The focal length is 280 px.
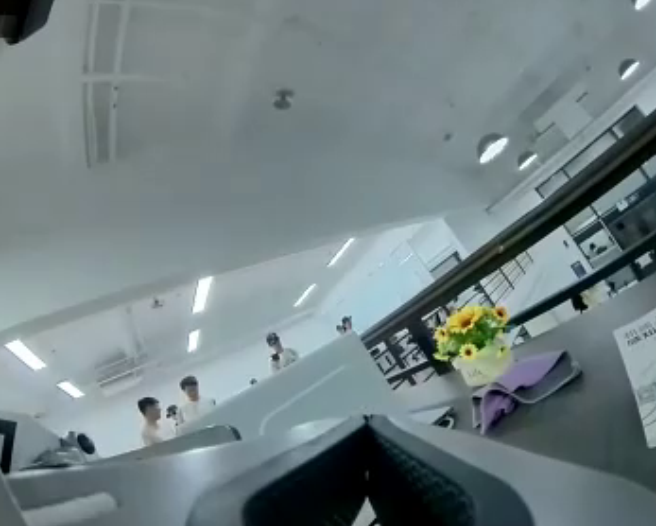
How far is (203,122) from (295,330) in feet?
14.324

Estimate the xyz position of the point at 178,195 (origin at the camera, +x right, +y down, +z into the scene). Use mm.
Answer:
(-1347, -603, 2471)

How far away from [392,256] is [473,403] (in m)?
5.615

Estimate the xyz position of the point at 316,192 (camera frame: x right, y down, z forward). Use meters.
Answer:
(-0.140, -0.823, 3.308)

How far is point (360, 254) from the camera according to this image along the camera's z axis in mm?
5980

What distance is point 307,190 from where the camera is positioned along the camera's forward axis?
3.241 meters

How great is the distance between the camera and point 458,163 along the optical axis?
488.6 cm

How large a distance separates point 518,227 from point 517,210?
19.631ft

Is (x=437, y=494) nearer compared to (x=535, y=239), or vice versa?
(x=437, y=494)

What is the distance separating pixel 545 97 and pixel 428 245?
3602mm

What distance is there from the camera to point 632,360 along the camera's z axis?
22.6cm

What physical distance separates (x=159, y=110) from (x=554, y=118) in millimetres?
6040

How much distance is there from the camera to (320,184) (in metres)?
3.385

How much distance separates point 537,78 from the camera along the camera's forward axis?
3.440 m

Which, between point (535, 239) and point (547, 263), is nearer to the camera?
point (535, 239)

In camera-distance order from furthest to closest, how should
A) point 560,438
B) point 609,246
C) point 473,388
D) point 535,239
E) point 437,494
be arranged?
point 609,246
point 535,239
point 473,388
point 560,438
point 437,494

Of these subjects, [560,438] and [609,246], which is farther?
[609,246]

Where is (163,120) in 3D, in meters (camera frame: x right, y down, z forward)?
(-1.553, -1.319, 2.409)

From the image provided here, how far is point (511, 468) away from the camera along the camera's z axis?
5.5cm

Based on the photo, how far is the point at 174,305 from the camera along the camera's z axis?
430.3 cm

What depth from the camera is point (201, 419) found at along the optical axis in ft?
0.958

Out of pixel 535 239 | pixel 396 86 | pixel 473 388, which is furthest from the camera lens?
pixel 396 86

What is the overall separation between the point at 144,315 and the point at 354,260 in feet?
13.098
